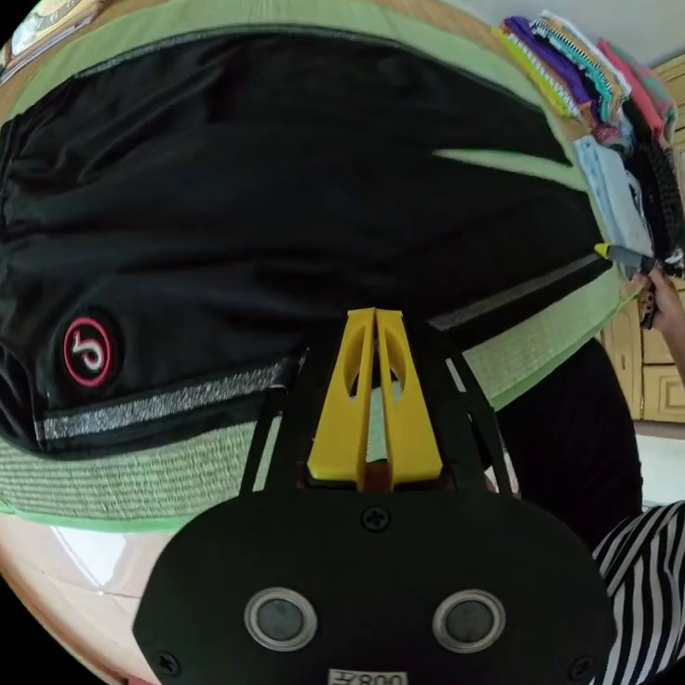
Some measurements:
1. Estimate how far from the lens the spot at (x=416, y=248) is. Use centimetres.
22.9 centimetres
2. depth of the spot at (x=567, y=416) relative to the spot at (x=389, y=297), how much more
Use centimetres.
6.9 centimetres
3. Determine whether the spot at (x=398, y=139) is positioned farther from the camera than the spot at (x=341, y=409).
Yep
4. How much distance lies between the spot at (x=567, y=416) and the spot at (x=440, y=109), point to point? Use centimetres.
48.9 centimetres
5. the depth at the spot at (x=440, y=109)? Use centimetres.
25.6 centimetres
6. How much is the distance from the spot at (x=350, y=133) to the spot at (x=389, y=297)? Use centimetres.
18.1 centimetres
